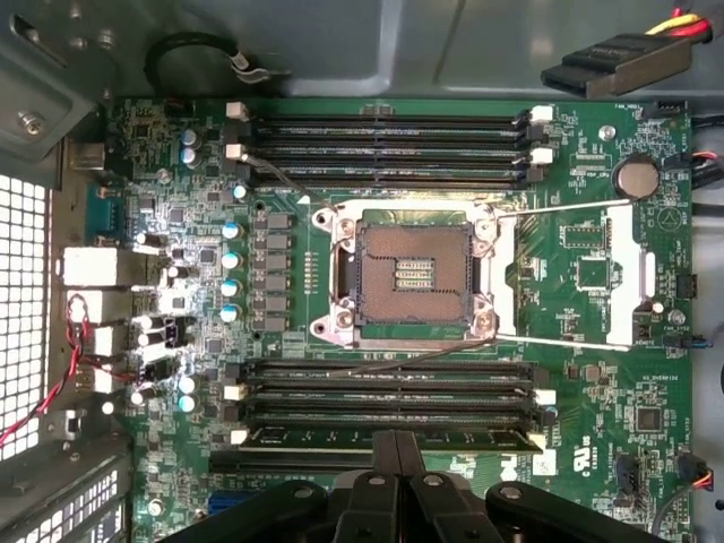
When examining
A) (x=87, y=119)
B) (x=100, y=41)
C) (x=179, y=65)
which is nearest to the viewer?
(x=100, y=41)

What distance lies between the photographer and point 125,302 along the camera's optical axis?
8.78 inches

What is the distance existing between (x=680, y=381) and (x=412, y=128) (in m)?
0.19

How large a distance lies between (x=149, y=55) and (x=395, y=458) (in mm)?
184

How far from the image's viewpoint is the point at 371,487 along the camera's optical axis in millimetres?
102

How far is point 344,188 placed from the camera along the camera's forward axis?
0.23 m

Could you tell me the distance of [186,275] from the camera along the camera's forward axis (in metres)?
0.23

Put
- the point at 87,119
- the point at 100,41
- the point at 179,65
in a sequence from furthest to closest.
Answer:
the point at 87,119 → the point at 179,65 → the point at 100,41

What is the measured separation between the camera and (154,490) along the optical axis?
229 millimetres

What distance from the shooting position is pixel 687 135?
9.06 inches

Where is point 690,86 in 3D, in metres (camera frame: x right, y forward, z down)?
(0.162, 0.216, -0.093)

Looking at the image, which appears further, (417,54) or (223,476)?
(223,476)

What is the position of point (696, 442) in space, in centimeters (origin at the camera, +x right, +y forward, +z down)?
(17.7, 23.3, 8.8)

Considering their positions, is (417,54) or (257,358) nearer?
(417,54)

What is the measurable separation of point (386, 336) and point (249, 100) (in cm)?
14.2

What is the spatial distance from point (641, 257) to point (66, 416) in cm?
25.8

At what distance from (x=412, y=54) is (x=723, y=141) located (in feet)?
0.59

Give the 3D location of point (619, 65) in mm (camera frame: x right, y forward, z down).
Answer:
(52, 88, -42)

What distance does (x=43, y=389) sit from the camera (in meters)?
0.19

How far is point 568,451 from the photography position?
0.744ft

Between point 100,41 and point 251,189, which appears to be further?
point 251,189

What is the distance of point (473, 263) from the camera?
0.23 m

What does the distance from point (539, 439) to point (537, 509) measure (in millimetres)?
129
